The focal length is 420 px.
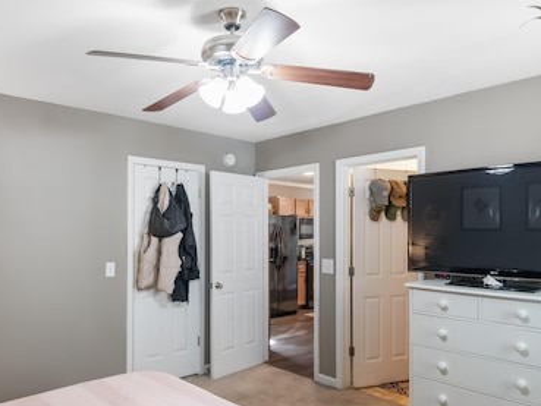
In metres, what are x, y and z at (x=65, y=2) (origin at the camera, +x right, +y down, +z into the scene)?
(-0.88, -0.85, 1.81)

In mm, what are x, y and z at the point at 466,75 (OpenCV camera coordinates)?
(1205, -777, 2733)

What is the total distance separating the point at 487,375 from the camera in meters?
2.44

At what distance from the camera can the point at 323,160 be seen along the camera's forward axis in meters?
3.91

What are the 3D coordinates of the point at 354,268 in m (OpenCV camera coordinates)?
(0.72, 0.59, 3.71)

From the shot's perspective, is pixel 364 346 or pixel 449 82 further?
pixel 364 346

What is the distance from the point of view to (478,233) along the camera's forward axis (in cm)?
273

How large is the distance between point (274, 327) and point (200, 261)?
244 centimetres

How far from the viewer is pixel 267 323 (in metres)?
4.36

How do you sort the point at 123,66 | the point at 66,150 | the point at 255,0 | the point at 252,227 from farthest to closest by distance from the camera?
the point at 252,227 → the point at 66,150 → the point at 123,66 → the point at 255,0

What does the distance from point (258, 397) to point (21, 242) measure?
220 cm

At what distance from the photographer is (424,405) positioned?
268cm

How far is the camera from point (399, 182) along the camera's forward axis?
3.90 m

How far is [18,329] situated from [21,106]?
161cm

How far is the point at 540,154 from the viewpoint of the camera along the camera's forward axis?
107 inches

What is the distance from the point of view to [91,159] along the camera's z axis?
336cm

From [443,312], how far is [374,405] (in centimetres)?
115

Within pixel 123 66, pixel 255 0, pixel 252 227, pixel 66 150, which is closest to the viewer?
pixel 255 0

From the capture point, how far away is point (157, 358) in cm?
363

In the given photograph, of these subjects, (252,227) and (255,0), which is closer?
(255,0)

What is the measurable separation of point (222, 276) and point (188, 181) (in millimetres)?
951

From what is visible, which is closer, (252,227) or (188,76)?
(188,76)

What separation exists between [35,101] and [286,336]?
13.0 ft
